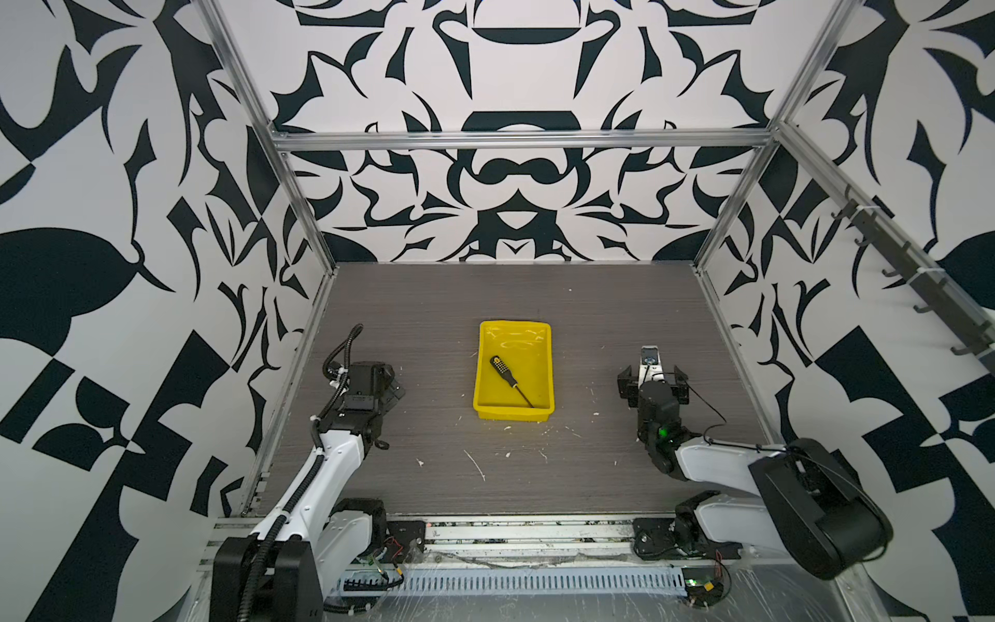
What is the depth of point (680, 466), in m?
0.648
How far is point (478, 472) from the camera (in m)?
0.841
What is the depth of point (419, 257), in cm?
126.3
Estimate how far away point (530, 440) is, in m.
0.887
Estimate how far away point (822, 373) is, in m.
0.806
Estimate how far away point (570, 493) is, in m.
0.811
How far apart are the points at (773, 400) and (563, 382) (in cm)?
51.0
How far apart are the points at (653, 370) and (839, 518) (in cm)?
36.1
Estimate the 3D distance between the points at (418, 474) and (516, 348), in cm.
38.8
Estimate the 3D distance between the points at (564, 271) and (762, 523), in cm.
86.4
